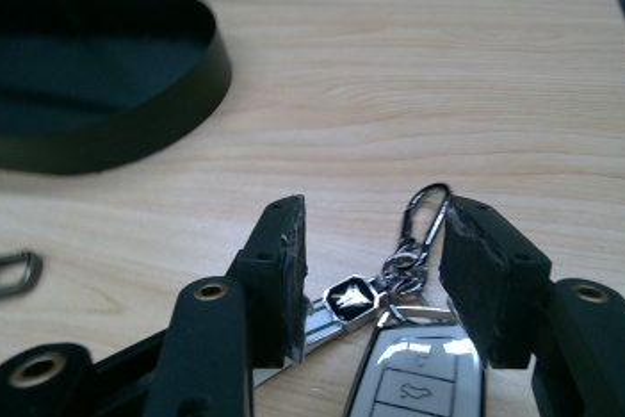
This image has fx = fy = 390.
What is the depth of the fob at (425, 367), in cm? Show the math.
Real size ≈ 3.6 cm
Edge pixels: (360, 367), (481, 367)
Apparent size = 481 − 360 = 121 px
Distance from the camera = focal length × real size / apparent size = 390 × 3.6 / 121 = 11.6 cm
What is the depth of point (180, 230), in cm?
18.0
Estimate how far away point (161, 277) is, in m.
0.165
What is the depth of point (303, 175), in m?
0.193
